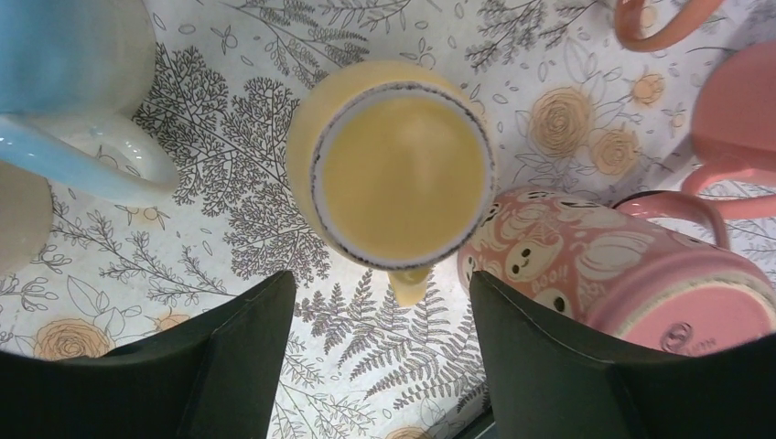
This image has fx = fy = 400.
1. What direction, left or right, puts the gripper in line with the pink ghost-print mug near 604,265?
right
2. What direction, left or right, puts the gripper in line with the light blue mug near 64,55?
left
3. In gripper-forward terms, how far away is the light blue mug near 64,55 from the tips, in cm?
4.0cm
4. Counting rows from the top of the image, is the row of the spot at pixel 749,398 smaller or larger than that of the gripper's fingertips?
larger
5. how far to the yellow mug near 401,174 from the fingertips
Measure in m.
0.049m
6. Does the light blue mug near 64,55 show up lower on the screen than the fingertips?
no
